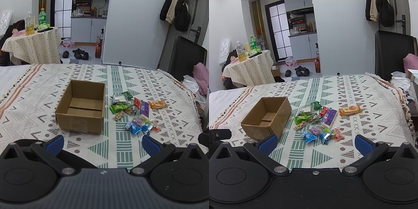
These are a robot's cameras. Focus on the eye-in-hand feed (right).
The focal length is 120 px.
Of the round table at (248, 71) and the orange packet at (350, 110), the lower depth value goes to the orange packet.
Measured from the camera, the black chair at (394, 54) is 0.664 meters away.
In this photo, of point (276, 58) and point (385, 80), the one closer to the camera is point (385, 80).
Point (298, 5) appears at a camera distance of 2.108 meters.
